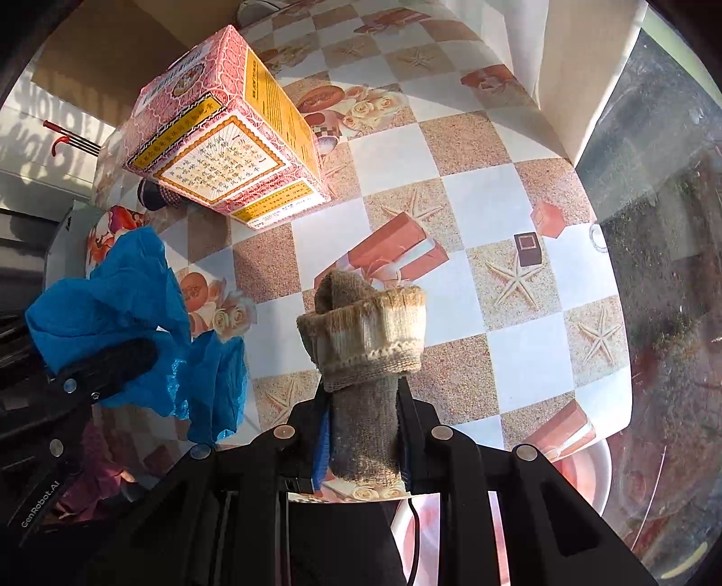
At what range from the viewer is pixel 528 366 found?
0.576 ft

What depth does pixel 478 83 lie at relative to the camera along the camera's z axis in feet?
0.625

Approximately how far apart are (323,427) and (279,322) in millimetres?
154

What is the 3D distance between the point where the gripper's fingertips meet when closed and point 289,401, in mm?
115

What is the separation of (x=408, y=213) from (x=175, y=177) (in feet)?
0.546

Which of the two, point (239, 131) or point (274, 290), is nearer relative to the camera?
point (239, 131)

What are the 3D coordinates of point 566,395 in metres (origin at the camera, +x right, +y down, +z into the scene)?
(0.156, 0.067, 0.164)

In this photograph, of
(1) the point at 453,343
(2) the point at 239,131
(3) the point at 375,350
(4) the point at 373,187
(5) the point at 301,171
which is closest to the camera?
(3) the point at 375,350

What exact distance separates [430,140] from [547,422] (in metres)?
0.248

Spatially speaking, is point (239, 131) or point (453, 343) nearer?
point (239, 131)

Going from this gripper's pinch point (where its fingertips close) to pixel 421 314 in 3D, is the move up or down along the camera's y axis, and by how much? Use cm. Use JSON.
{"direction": "up", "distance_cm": 3.5}

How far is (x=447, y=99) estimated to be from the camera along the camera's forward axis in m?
0.199

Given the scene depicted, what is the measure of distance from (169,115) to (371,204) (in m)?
0.162

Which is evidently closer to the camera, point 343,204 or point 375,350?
point 375,350

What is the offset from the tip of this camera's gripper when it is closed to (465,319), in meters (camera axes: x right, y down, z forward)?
(0.072, -0.028, 0.061)

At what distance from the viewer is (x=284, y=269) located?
0.226 metres

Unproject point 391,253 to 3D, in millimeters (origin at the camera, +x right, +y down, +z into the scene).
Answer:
(21, -42, 206)

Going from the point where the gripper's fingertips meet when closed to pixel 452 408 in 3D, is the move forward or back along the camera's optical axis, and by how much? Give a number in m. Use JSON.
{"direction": "forward", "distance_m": 0.057}

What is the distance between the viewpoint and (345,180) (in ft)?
0.714

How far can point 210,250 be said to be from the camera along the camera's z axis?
0.247m

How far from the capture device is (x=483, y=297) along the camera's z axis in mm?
188

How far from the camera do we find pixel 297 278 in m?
0.223

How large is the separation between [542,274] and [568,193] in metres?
0.079

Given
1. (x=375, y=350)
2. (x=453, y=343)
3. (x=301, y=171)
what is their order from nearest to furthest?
(x=375, y=350) → (x=301, y=171) → (x=453, y=343)

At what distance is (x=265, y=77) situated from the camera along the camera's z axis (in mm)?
120

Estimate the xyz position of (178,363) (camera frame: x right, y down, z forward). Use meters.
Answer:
(-0.072, 0.021, 0.090)

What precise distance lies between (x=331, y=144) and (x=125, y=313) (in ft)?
0.724
